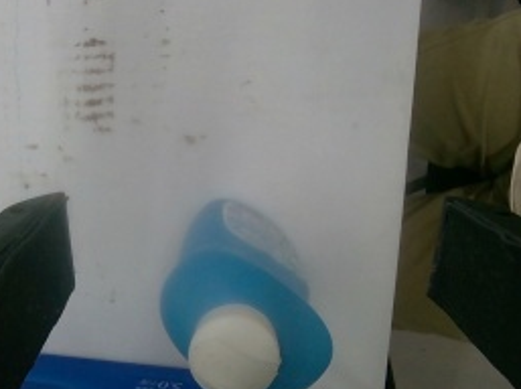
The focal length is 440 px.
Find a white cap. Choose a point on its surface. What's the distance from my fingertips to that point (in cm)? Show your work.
Where the fingertips would meet: pixel (244, 214), depth ≈ 11.4 cm
White cap: pixel (234, 355), depth ≈ 15.1 cm
Forward = object depth - fingertip depth = 15.1 - 11.4 = 3.7 cm
Right of the fingertips ≈ 0.0 cm
Down from the fingertips ≈ 5.1 cm
Distance = √(forward² + right² + down²) = √(3.7² + 0.0² + 5.1²) = 6.3 cm
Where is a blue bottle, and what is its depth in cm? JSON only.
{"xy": [246, 331], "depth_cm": 15.5}
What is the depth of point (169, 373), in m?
0.349
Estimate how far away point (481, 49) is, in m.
0.425
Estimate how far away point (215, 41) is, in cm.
32.9
